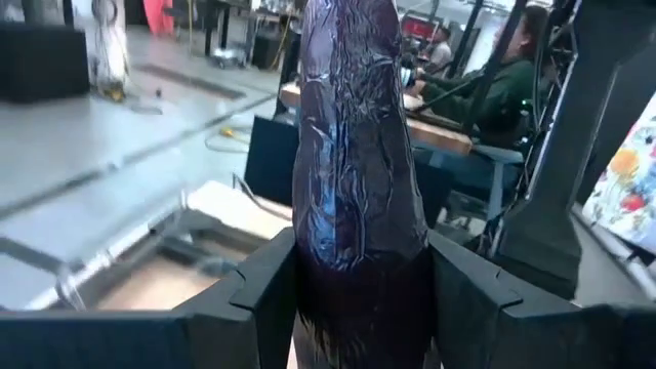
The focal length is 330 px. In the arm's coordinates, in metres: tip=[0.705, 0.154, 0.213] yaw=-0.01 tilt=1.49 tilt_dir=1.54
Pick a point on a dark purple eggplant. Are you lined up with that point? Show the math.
Dark purple eggplant: pixel (358, 174)
Where the gripper would land if it went straight down: (360, 245)
Gap right in the image: about -0.009 m
Gap up in the image: about -0.013 m (measured in the arm's xy plane; from this camera angle, the point appears above the landing spot)
Image right, in the arm's axes = (cos(yaw), sin(yaw)) = (cos(-0.01), sin(-0.01)) = (1.000, -0.010)
Image up, in the arm's axes = (-sin(yaw), cos(yaw)) = (0.010, 1.000)
Move = gap right * image right + gap up * image up = -0.009 * (1.000, -0.010) + (-0.013) * (0.010, 1.000) = (-0.009, -0.013) m
New position = tip + move = (0.705, 0.154) + (-0.009, -0.013) = (0.696, 0.141) m
Length of the move = sqrt((-0.009)^2 + (-0.013)^2) = 0.016 m
Lined up (within 0.02 m)? 0.016 < 0.02, so yes
